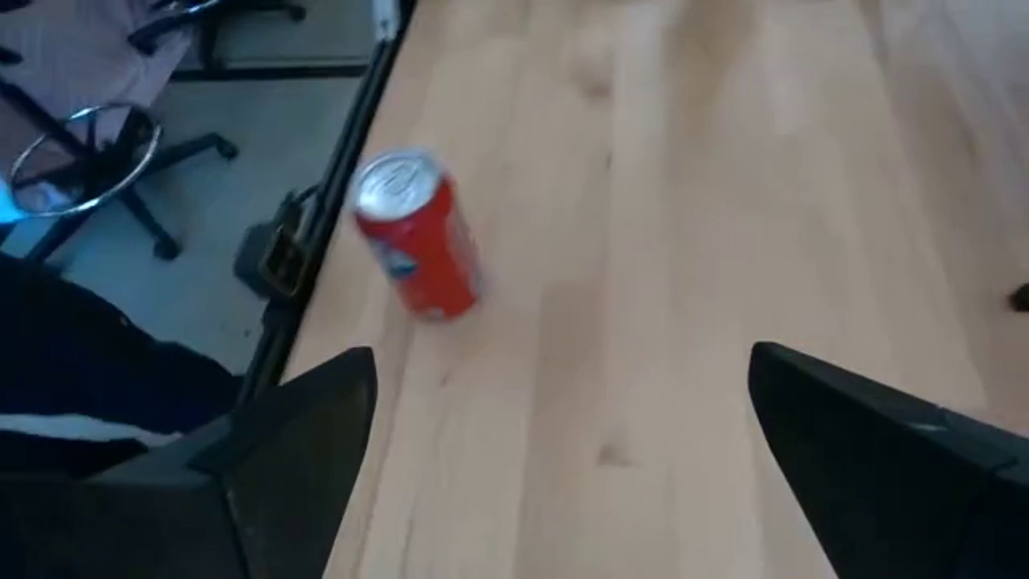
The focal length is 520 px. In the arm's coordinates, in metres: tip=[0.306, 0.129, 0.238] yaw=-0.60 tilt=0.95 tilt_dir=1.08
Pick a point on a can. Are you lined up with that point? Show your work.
Can: pixel (412, 225)
Going straight down, the gripper lands at: (593, 543)
Offset right in the picture ≈ -0.086 m
Offset up in the picture ≈ 0.149 m
Picture right, in the arm's axes = (cos(yaw), sin(yaw)) = (cos(-0.60), sin(-0.60)) = (0.825, -0.565)
Picture up, in the arm's axes = (-sin(yaw), cos(yaw)) = (0.565, 0.825)
Move = offset right * picture right + offset up * picture up = -0.086 * (0.825, -0.565) + 0.149 * (0.565, 0.825) = (0.013, 0.172) m
New position = tip + move = (0.306, 0.129) + (0.013, 0.172) = (0.319, 0.301) m
Distance to move = sqrt(0.013^2 + 0.172^2) = 0.172 m
Lined up (within 0.02 m)? 0.172 >= 0.02, so no
